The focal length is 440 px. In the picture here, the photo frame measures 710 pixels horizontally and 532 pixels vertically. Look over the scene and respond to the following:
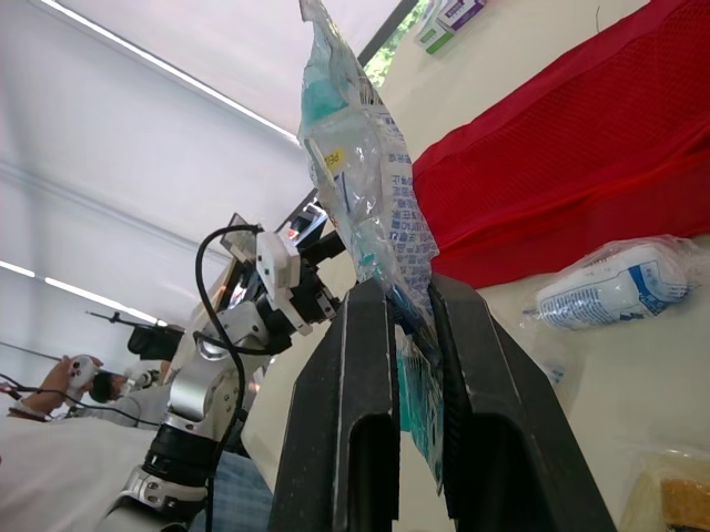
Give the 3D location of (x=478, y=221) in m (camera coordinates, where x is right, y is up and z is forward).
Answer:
(0.093, 0.036, 0.331)

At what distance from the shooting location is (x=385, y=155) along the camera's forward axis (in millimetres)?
102

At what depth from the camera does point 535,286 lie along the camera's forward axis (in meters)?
0.263

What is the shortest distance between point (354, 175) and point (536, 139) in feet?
0.831

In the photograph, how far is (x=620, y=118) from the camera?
247 millimetres

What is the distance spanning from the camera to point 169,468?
0.349m

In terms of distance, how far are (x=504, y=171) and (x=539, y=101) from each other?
0.056 meters

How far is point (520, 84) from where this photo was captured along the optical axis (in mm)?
350

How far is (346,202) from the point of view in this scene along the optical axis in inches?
4.11

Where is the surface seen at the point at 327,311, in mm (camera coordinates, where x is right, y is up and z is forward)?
(-24, -36, 363)

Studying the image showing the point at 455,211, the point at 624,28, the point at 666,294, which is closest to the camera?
the point at 666,294

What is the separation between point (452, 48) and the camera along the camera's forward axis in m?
0.560

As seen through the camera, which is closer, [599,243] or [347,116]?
[347,116]

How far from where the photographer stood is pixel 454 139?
421 millimetres

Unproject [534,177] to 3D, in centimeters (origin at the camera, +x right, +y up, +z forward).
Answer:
(12.1, 6.2, 29.5)

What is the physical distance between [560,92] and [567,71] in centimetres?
1.6

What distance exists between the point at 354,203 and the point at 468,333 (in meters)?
0.046

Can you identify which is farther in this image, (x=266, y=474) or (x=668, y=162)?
(x=266, y=474)

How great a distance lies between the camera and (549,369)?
226 mm

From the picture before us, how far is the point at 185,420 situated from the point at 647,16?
434 mm

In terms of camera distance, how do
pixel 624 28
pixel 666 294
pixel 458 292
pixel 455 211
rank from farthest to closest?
pixel 455 211 > pixel 624 28 > pixel 666 294 > pixel 458 292

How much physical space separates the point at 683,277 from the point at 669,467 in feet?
0.256

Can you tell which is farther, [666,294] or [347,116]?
[666,294]
